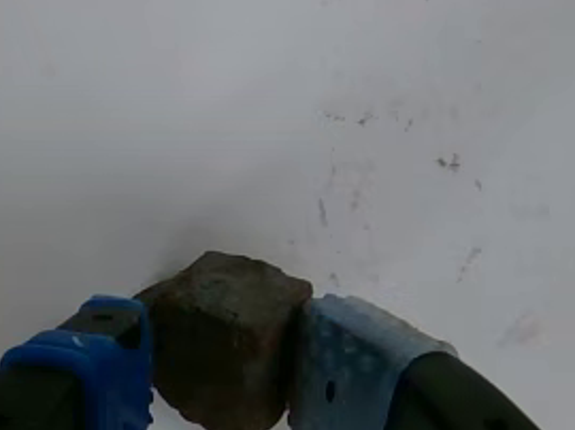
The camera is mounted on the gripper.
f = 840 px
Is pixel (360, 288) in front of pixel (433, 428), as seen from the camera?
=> No.
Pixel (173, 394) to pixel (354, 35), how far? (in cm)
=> ~6.0cm.
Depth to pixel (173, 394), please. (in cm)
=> ~13.0cm.
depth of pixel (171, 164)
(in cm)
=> ~11.7cm.
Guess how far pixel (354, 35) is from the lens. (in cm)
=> ~11.5cm.
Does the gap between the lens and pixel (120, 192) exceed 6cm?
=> Yes.
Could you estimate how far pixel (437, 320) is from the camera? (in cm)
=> ~12.7cm.
